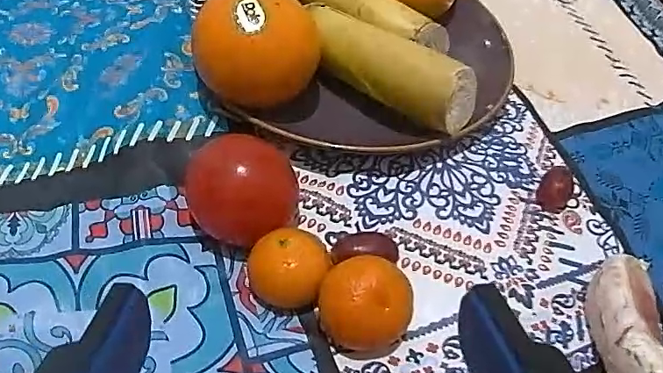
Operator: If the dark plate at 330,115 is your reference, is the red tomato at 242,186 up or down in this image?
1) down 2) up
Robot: 1
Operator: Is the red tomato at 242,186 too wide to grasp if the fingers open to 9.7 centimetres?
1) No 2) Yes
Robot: 1
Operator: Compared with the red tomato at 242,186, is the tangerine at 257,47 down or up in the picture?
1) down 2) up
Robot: 2
